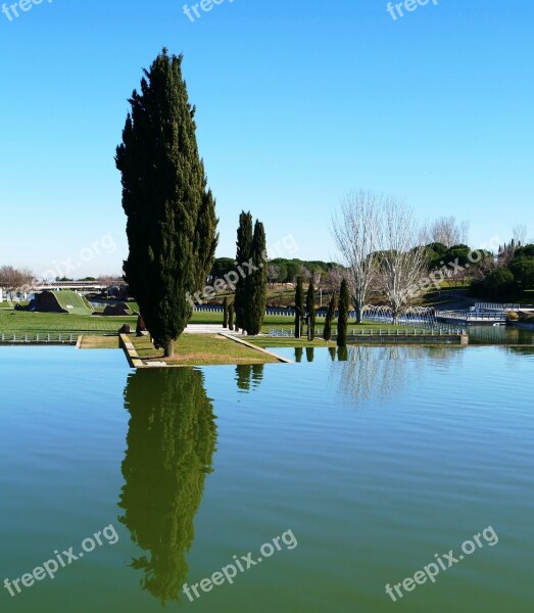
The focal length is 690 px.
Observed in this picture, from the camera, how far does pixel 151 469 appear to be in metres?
12.0

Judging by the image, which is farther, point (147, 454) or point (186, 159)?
point (186, 159)

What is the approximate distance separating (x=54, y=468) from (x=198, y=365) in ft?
50.7

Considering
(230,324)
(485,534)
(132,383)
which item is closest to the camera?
(485,534)

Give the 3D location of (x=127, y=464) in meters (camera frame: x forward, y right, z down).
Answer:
(12.32, -2.49, 2.80)

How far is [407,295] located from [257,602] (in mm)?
61653

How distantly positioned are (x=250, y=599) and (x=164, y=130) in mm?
22282

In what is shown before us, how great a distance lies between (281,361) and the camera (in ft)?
95.1

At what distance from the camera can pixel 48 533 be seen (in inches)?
347

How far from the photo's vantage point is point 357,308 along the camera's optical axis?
60.2 metres

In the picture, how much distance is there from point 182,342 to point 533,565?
28323 mm

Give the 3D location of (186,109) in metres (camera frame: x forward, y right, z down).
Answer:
(27.27, -3.17, -7.73)

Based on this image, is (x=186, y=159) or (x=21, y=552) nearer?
(x=21, y=552)

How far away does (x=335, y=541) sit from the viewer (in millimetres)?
8609

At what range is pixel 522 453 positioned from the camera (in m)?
13.2

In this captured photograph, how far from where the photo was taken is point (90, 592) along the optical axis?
7281 mm

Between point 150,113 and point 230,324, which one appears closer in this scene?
point 150,113

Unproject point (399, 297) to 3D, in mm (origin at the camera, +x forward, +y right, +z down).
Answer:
(64062, 12266, -802)

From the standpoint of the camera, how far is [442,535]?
29.1 ft

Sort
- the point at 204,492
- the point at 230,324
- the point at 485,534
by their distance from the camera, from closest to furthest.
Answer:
the point at 485,534 → the point at 204,492 → the point at 230,324

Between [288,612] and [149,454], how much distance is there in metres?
6.76

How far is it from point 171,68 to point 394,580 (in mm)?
23292

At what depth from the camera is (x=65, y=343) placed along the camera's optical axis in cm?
3756
